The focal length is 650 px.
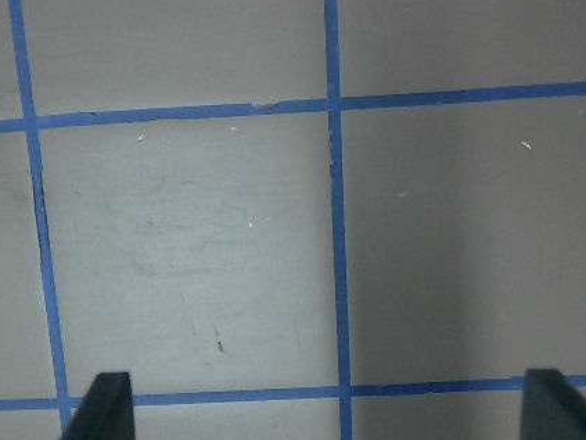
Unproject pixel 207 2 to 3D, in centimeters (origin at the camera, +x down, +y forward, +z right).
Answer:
(-16.5, 48.9, -6.5)

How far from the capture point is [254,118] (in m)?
0.505

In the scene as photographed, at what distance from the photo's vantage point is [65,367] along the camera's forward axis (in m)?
0.544

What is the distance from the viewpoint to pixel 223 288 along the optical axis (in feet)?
1.740

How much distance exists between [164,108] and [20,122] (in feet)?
0.377

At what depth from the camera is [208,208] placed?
0.518 metres

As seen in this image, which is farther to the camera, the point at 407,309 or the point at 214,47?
the point at 407,309

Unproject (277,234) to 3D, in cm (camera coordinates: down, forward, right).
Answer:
(1.2, 52.2, -1.2)

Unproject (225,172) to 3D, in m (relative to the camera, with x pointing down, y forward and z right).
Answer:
(-0.038, 0.513, -0.054)

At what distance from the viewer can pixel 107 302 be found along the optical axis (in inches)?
20.99

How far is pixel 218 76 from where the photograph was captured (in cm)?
49.9

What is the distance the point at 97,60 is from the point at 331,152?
19.5 centimetres

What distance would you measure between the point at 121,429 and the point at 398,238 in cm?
40.7

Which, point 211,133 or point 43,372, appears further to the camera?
point 43,372

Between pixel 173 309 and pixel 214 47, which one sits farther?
pixel 173 309

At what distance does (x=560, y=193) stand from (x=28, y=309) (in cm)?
44.1

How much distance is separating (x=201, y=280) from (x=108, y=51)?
19.4cm

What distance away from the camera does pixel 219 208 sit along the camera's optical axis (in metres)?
0.518

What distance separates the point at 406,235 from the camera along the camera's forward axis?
1.709ft

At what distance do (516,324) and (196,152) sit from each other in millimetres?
295

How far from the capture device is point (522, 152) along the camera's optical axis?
0.508 metres
